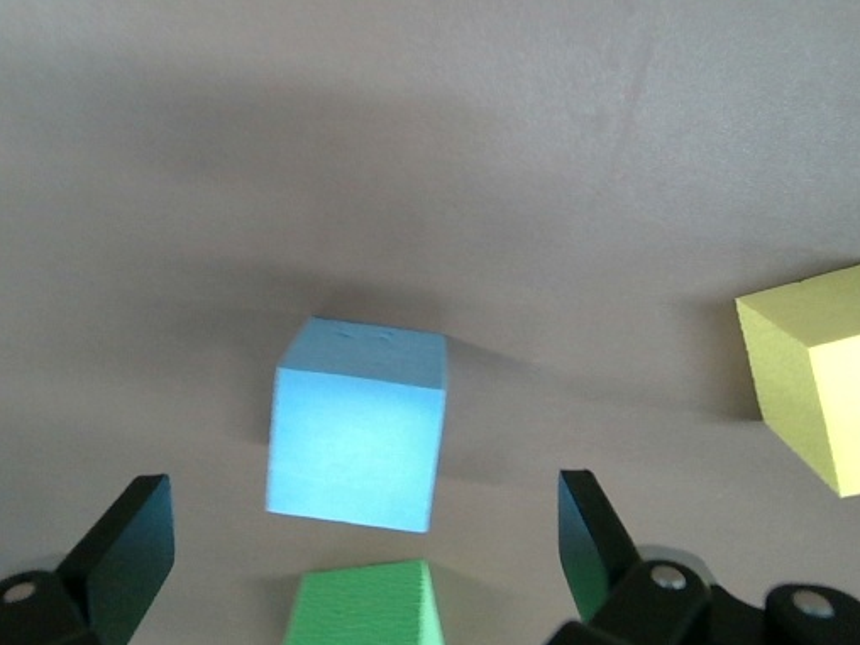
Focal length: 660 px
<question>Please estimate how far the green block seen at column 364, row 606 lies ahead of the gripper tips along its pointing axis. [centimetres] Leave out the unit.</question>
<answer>11.4</answer>
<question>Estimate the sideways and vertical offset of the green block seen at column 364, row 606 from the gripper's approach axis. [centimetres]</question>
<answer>left by 0.8, then down by 11.5</answer>
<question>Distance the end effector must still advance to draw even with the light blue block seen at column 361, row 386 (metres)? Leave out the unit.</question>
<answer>0.071</answer>
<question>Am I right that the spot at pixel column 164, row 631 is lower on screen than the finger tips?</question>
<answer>yes</answer>
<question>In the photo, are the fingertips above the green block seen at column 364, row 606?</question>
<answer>yes</answer>
